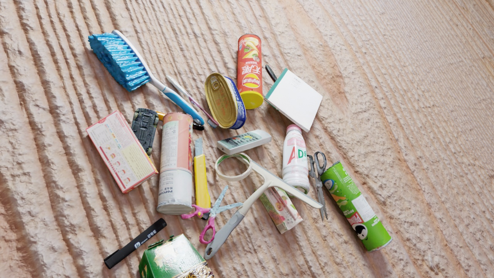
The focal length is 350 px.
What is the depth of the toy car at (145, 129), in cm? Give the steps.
Opposite edges: (156, 112), (146, 153)
Real span across the view ≈ 9.3 cm
Span in the image = sqrt((156 - 146)^2 + (153 - 112)^2) = 42 px
Depth = focal length * real span / span in the image = 350 * 9.3 / 42 = 77.5 cm
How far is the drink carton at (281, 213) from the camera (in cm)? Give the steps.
Opposite edges: (267, 189), (292, 228)
Real span across the view ≈ 11.0 cm
Span in the image = sqrt((292 - 267)^2 + (228 - 189)^2) = 46 px
Depth = focal length * real span / span in the image = 350 * 11.0 / 46 = 83.7 cm
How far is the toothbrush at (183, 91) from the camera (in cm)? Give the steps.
Opposite edges: (168, 75), (216, 127)
Real span across the view ≈ 17.3 cm
Span in the image = sqrt((216 - 168)^2 + (127 - 75)^2) = 71 px
Depth = focal length * real span / span in the image = 350 * 17.3 / 71 = 85.3 cm
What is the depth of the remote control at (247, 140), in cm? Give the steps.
Opposite edges: (219, 149), (269, 134)
Real span across the view ≈ 12.9 cm
Span in the image = sqrt((269 - 219)^2 + (149 - 134)^2) = 52 px
Depth = focal length * real span / span in the image = 350 * 12.9 / 52 = 86.8 cm
